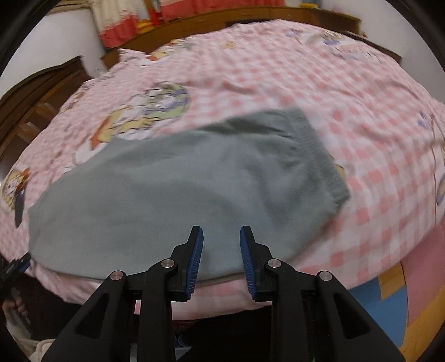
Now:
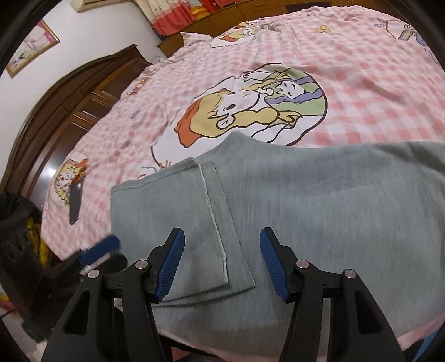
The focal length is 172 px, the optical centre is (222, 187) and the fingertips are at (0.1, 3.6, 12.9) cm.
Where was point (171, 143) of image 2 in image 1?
[86, 149]
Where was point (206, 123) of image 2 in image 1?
[106, 133]
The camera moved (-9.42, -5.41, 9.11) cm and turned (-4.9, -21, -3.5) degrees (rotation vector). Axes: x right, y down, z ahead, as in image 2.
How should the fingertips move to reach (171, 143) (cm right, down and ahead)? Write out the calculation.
In image 1: (86, 149)
Lens distortion: too large to triangulate
Depth by eye ≈ 28.9 cm
Right of the camera ≈ -9.2 cm
Down from the camera ≈ -7.8 cm
Offset = (right, down, depth) - fingertips = (-9.2, -7.8, 28.9) - (0.1, 3.6, 12.9) = (-9.3, -11.4, 16.0) cm
If I closed now, would that point be between the fingertips? no
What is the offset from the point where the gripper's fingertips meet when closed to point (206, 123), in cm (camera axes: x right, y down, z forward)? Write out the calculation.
In image 1: (106, 133)
Lens distortion: too large to triangulate
Depth by eye ≈ 25.4 cm
Right of the camera ≈ -2.5 cm
Down from the camera ≈ -9.9 cm
Offset = (right, down, depth) - fingertips = (-2.5, -9.9, 25.4) - (0.1, 3.6, 12.9) = (-2.6, -13.5, 12.5) cm
If I closed now, would that point be between the fingertips? no
